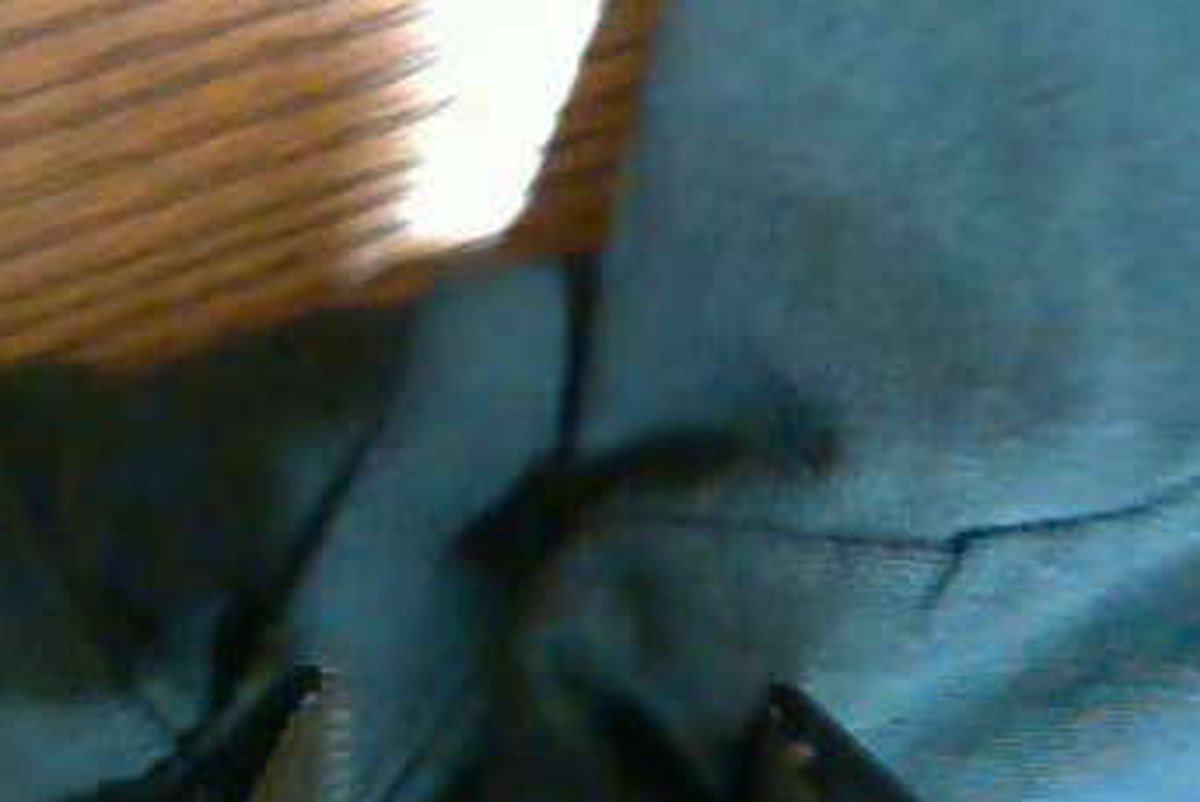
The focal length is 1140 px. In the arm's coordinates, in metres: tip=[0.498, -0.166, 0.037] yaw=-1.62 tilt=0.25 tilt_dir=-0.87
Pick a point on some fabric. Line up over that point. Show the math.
Fabric: pixel (1072, 415)
Spot straight below the gripper: (510, 625)
Offset right in the image: about 0.059 m
Offset up in the image: about 0.017 m
Image right, in the arm's axes = (cos(yaw), sin(yaw)) = (cos(-1.62), sin(-1.62)) = (-0.049, -0.999)
Image up, in the arm's axes = (-sin(yaw), cos(yaw)) = (0.999, -0.049)
Move = offset right * image right + offset up * image up = 0.059 * (-0.049, -0.999) + 0.017 * (0.999, -0.049) = (0.014, -0.060) m
Goal = tip + move = (0.498, -0.166) + (0.014, -0.060) = (0.512, -0.226) m
Distance to move = sqrt(0.014^2 + (-0.060)^2) = 0.062 m
Lined up before the move (within 0.02 m)? 0.062 >= 0.02, so no
